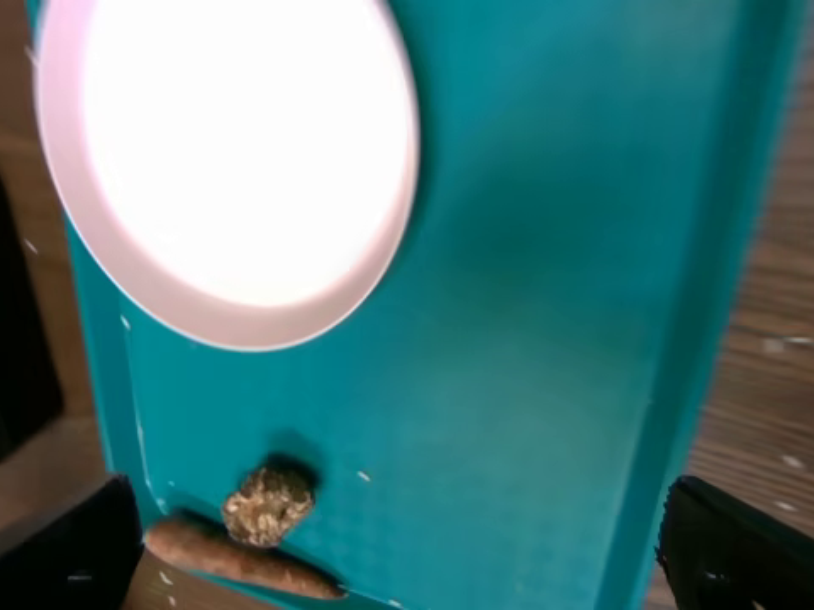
In gripper terms, how much left/right and up/down until the tool tip points at the brown food stick?
=> 0.124 metres left / 0.194 metres down
Does the TCP fall short of the brown food stick after 0.26 metres along its heading? Return a boolean.
=> false
